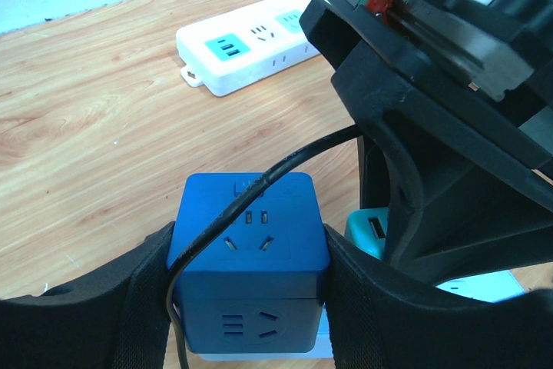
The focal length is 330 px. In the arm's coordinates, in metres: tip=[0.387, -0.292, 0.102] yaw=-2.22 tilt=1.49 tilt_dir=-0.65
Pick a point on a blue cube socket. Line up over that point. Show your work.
Blue cube socket: at (249, 291)
Where the gripper would land: (252, 229)
Gap right in the image ≈ 0.000 m
Gap up in the image ≈ -0.033 m
Image right, in the arm's axes = (cos(yaw), sin(yaw)) = (cos(-2.22), sin(-2.22)) = (-0.605, -0.797)
Image up, in the arm's axes = (-sin(yaw), cos(yaw)) = (0.797, -0.605)
Move = gap right * image right + gap up * image up = 0.000 * (-0.605, -0.797) + (-0.033) * (0.797, -0.605) = (-0.026, 0.020) m
Target = tip + move = (0.387, -0.292) + (-0.026, 0.020) = (0.361, -0.272) m
Distance to move = sqrt((-0.026)^2 + 0.020^2) = 0.033 m
Lined up to begin with (within 0.02 m)? 0.033 >= 0.02, so no
